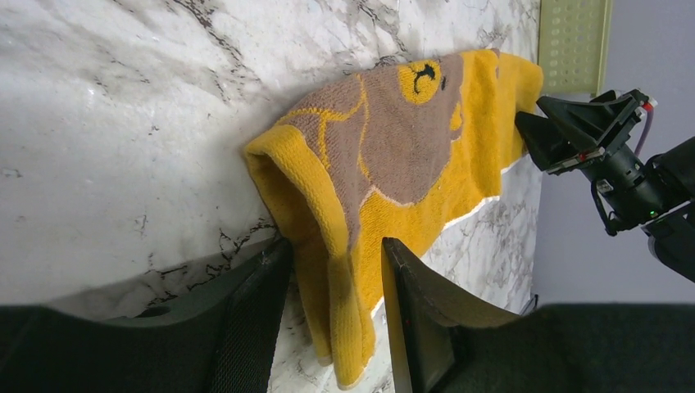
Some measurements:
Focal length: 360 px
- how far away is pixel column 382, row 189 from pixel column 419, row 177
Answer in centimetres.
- approximately 4.7 cm
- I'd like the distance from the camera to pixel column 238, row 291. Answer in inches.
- approximately 3.4 in
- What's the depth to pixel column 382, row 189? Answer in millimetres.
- approximately 192 mm
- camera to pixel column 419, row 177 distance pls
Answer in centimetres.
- approximately 23.0 cm
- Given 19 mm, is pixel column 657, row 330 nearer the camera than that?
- nope
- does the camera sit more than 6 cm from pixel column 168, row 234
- yep
